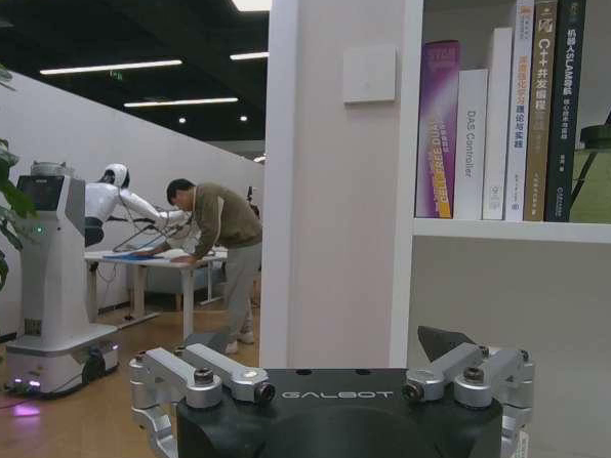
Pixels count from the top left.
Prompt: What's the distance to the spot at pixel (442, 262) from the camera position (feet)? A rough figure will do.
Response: Around 2 feet.

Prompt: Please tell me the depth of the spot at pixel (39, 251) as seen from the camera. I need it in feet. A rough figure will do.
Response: Depth: 7 feet.

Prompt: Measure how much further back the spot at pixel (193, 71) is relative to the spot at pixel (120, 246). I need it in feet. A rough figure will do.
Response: Looks like 10 feet.

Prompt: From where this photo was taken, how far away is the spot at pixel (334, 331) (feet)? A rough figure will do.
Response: Close to 2 feet.

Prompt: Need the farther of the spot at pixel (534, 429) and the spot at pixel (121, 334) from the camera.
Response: Looks like the spot at pixel (121, 334).

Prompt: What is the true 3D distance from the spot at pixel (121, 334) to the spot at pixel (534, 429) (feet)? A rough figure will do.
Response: About 12 feet.

